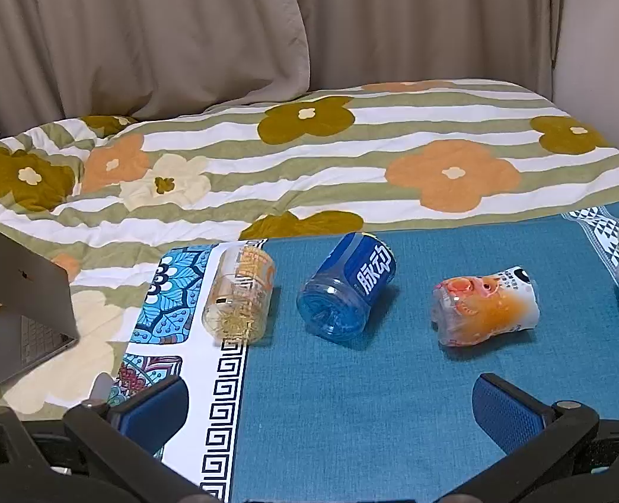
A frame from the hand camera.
Locate the flowered striped quilt and estimate the distance from the camera (centimeters). Don't guess: give "none" if it isn't shown. -> <280, 164>, 103.7 centimetres
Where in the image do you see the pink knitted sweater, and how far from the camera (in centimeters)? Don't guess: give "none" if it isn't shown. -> none
Locate a teal cloth and estimate the distance from the camera (centimeters). Don't guess: give "none" if it isn't shown. -> <339, 401>, 35.0 centimetres
